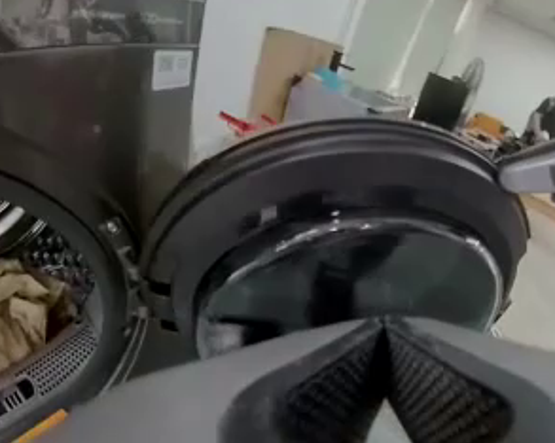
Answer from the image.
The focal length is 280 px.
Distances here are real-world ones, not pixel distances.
distance from the spot at [499, 23] to the spot at [375, 173] ... 5618 mm
the spot at [158, 31] depth (from camera) ... 204 mm
line length the spot at [224, 33] to the spot at [133, 330] ... 1036 mm
distance from camera to the spot at [499, 23] ... 3098 mm
